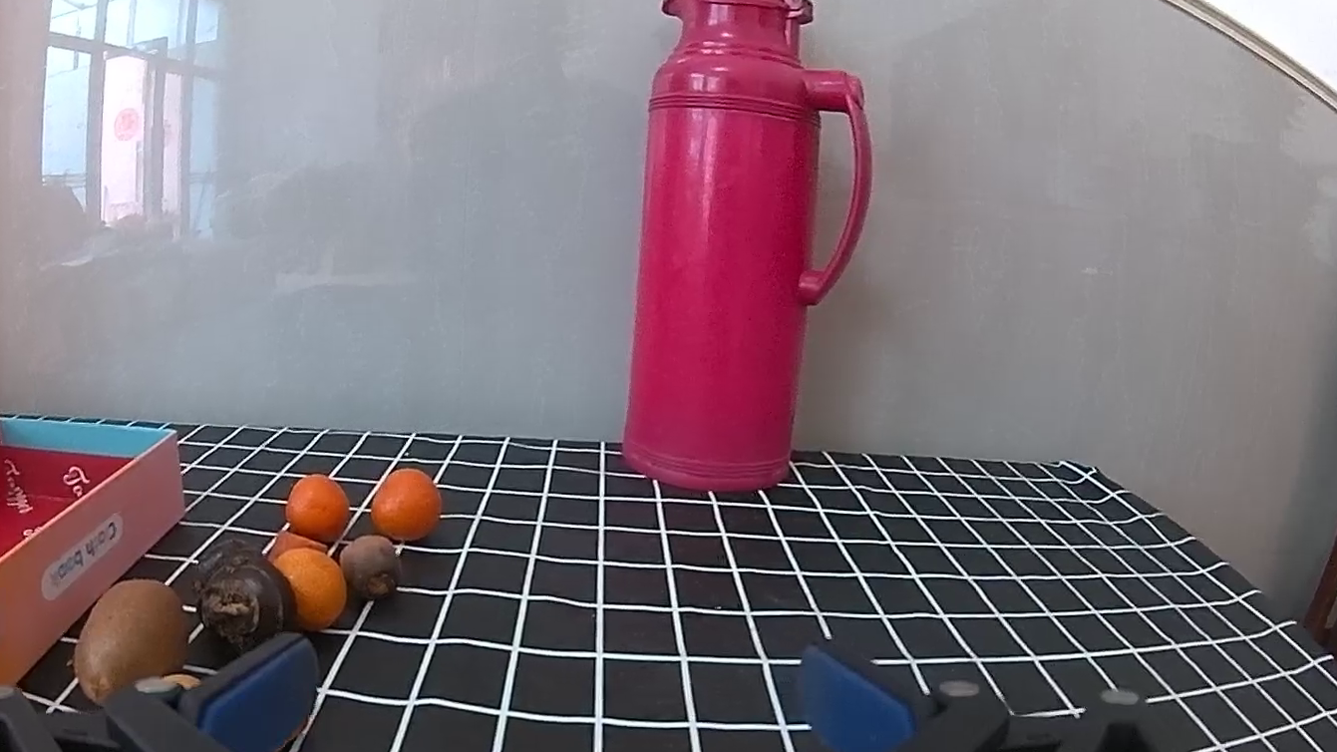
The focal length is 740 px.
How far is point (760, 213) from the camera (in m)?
0.477
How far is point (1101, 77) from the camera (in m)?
0.515
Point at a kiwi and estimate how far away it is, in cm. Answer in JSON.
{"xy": [134, 633], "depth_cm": 25.5}
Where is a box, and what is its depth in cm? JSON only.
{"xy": [73, 530], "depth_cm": 31.1}
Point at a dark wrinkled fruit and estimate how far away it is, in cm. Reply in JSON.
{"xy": [367, 562], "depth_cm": 36.2}
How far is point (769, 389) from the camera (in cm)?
52.1
